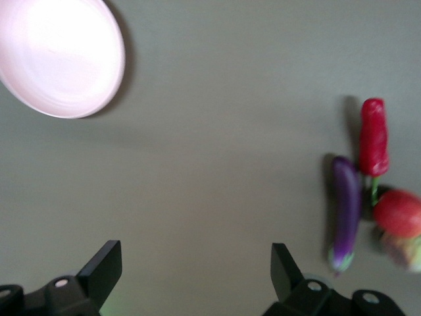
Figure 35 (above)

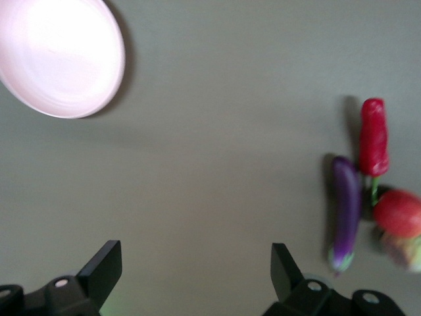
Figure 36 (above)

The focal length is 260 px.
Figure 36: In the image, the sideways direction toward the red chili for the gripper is right.
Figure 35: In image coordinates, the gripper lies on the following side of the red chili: left.
